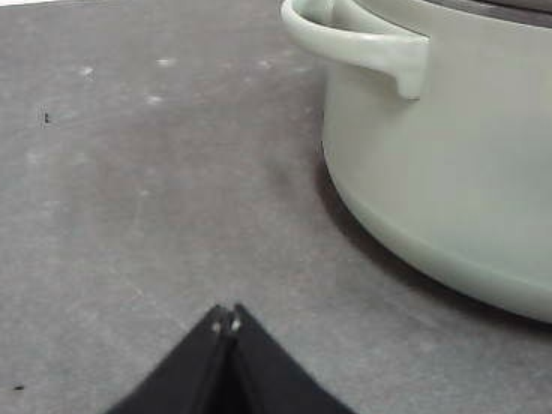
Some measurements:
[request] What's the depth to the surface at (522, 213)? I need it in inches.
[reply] 10.0 inches
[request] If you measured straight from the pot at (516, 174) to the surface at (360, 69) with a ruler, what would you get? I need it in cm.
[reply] 7.6 centimetres
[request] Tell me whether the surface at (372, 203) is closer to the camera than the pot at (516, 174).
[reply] Nope
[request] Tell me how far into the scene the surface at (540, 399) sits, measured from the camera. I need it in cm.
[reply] 26.8 centimetres
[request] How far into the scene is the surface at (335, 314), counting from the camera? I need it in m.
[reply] 0.306 metres
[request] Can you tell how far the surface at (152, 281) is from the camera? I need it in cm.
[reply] 32.3 centimetres
